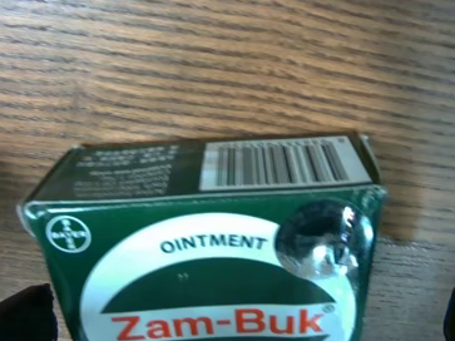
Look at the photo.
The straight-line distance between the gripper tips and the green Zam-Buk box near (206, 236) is 30 millimeters.
